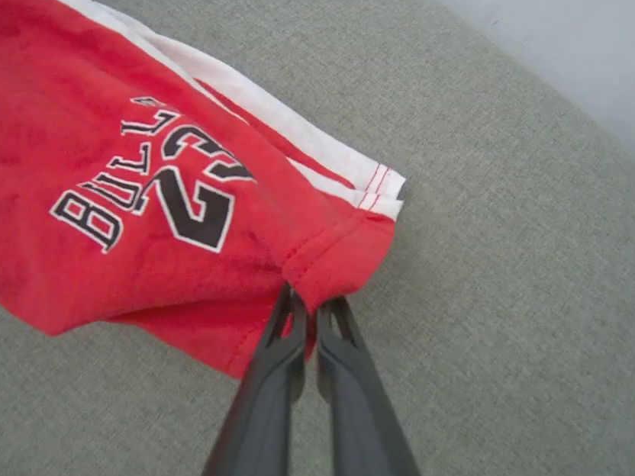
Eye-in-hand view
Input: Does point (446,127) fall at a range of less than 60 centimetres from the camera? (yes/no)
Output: yes
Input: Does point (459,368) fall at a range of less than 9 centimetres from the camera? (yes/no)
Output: no
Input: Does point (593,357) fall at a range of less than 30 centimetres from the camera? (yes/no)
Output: yes
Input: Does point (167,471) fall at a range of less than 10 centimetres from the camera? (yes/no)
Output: no
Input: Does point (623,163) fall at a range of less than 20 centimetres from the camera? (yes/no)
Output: no
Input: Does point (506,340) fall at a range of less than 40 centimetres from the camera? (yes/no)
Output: yes
